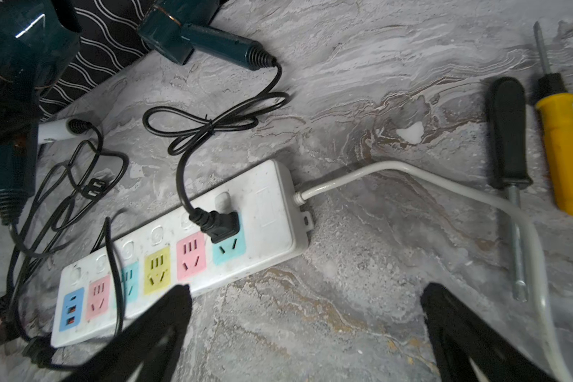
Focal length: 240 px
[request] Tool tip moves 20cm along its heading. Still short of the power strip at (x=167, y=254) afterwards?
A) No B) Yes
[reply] A
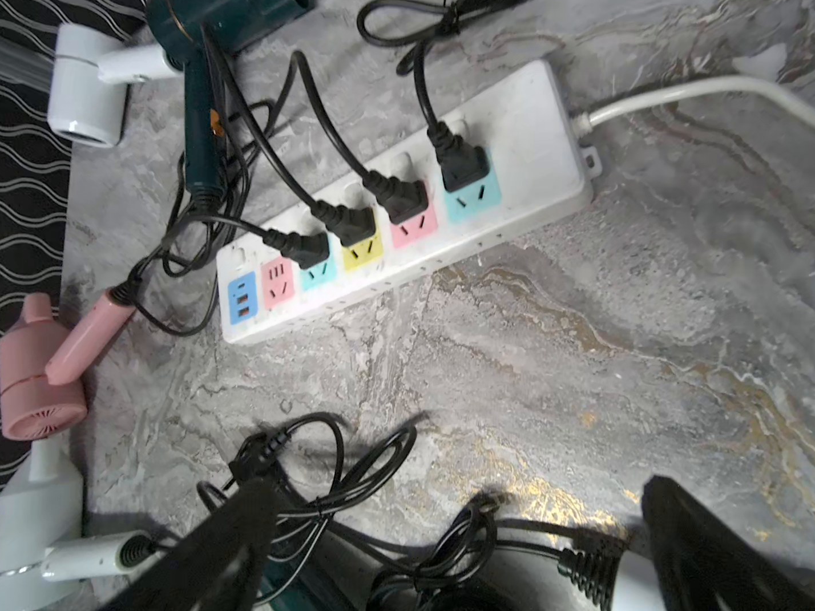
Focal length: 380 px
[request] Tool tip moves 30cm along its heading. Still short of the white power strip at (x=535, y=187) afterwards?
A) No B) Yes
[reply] A
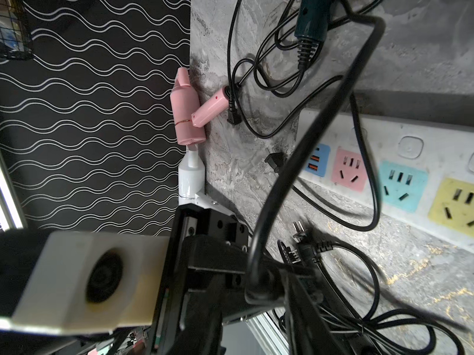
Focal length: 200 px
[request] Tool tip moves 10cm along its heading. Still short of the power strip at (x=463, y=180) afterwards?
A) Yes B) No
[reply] B
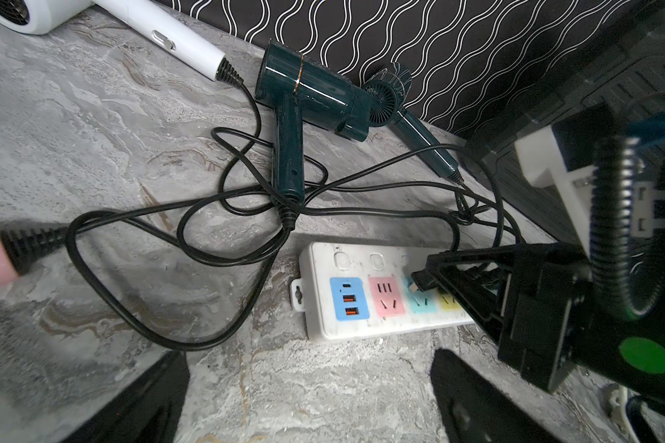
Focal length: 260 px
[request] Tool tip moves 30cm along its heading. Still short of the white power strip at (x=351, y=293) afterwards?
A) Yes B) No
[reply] B
